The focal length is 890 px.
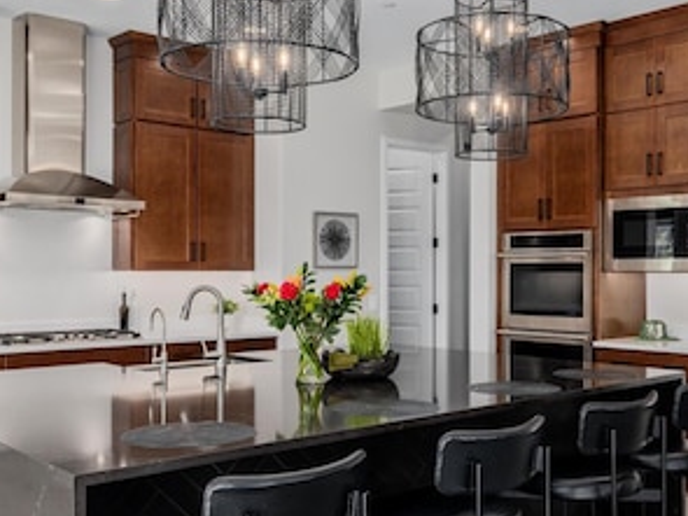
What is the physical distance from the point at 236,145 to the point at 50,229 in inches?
56.1

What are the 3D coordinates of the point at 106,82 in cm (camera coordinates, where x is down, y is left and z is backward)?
(-121, 164, -635)

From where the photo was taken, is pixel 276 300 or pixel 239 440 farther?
pixel 276 300

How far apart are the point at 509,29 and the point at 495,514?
202cm

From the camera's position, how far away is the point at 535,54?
386cm

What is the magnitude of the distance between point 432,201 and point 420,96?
4378mm

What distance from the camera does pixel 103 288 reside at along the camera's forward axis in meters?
6.31

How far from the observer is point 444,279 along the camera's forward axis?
8250mm

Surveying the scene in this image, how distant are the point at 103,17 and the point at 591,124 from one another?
3236 mm

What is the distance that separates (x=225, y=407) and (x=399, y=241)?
5673mm

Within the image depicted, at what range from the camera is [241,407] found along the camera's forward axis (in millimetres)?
2793

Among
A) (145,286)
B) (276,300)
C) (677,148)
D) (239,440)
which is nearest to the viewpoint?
(239,440)

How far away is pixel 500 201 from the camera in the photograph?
6.48 m

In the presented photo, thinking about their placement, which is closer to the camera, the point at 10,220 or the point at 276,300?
the point at 276,300

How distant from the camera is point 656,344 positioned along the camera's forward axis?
211 inches

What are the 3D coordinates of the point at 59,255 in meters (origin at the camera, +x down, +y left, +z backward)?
(-0.01, 1.89, -6.11)

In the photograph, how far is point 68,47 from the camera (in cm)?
590

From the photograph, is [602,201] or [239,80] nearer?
[239,80]

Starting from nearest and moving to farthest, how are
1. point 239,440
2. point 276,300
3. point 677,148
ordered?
point 239,440 → point 276,300 → point 677,148

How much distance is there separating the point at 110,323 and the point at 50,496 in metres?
4.31

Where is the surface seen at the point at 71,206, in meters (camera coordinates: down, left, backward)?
(-0.31, 1.67, -5.63)

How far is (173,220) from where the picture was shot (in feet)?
20.6

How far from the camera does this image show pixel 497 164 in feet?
21.3
